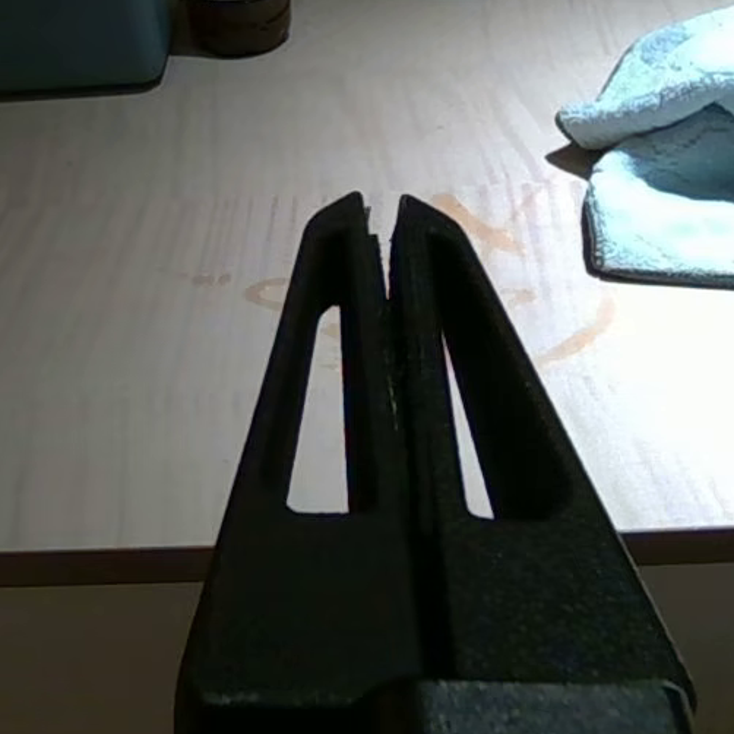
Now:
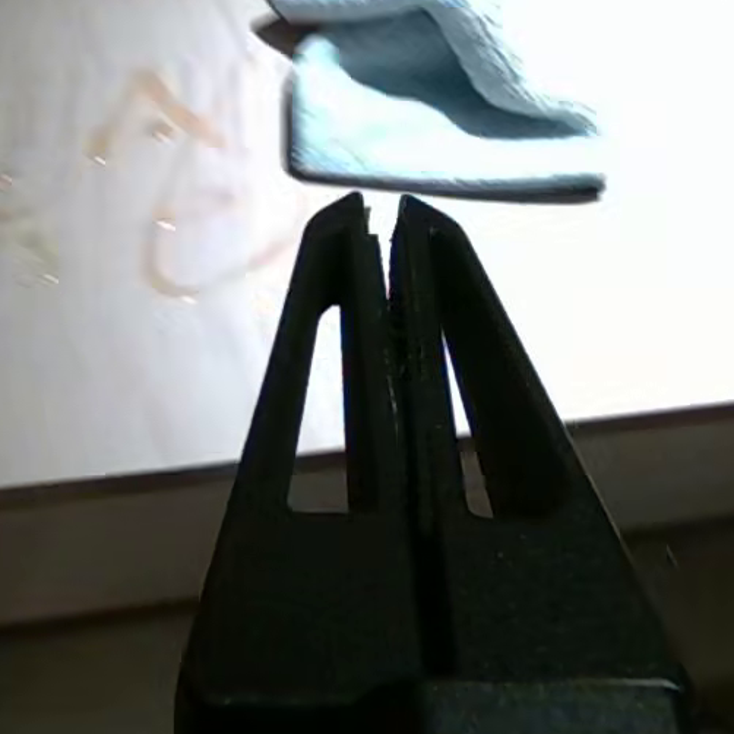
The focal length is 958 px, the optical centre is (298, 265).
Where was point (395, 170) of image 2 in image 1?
[708, 265]
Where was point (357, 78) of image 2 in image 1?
[657, 185]
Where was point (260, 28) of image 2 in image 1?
[555, 157]
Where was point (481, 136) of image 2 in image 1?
out of view
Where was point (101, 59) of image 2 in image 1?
[400, 186]
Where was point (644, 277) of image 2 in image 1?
out of view
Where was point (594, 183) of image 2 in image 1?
out of view
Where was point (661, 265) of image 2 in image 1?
out of view
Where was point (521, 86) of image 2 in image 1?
out of view
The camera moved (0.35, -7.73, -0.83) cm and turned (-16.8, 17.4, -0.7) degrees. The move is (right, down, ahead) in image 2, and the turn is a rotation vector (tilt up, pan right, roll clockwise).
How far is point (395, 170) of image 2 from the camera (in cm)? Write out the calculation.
Match in image 1: (708, 265)
Lens distortion: small
Without the rotation = (708, 265) rotated by (16.8, -17.4, 0.7) degrees = (405, -12)
Parallax in y = -12 - 170 = -182 px
Pixels from centre = -12 - 265 = -277 px
Depth = (focal length * move down - pixels from centre * move ahead) / parallax = (958 * (-7.73) - (-277) * (-0.83)) / (-182) = (-7405.34 - 229.91) / (-182) = -7635.25 / (-182) = 42.0 cm
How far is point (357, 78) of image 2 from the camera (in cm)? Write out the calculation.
Match in image 1: (657, 185)
Lens distortion: small
Without the rotation = (657, 185) rotated by (16.8, -17.4, 0.7) degrees = (364, -98)
Parallax in y = -98 - 78 = -176 px
Pixels from centre = -98 - 265 = -363 px
Depth = (focal length * move down - pixels from centre * move ahead) / parallax = (958 * (-7.73) - (-363) * (-0.83)) / (-176) = (-7405.34 - 301.29) / (-176) = -7706.63 / (-176) = 43.8 cm
